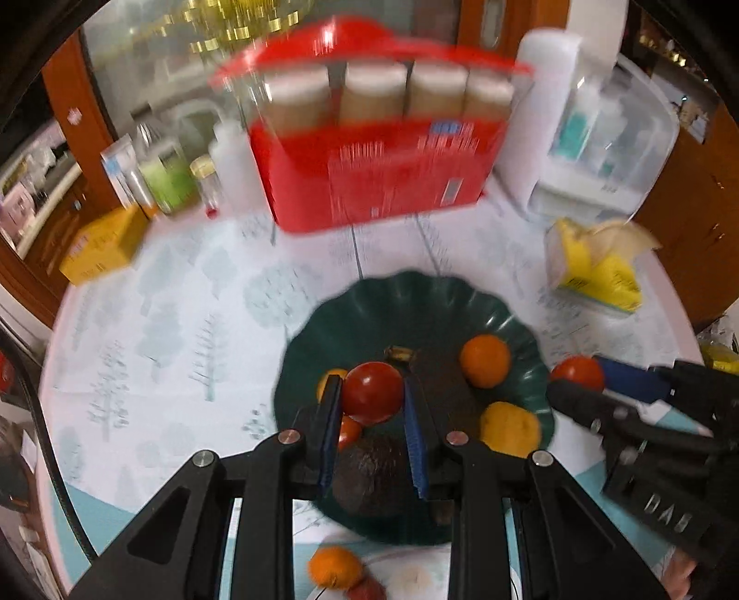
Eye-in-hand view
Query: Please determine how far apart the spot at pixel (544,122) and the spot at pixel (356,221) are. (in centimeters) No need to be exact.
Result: 27 cm.
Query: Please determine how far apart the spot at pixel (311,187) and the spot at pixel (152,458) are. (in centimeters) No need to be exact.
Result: 32 cm.
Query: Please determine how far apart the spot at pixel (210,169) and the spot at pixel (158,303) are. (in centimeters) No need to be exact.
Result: 20 cm.
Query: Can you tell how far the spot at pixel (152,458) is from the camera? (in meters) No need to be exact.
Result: 0.19 m.
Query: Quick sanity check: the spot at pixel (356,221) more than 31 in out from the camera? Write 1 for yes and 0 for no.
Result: 0
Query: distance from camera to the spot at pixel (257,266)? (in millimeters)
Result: 308 mm.
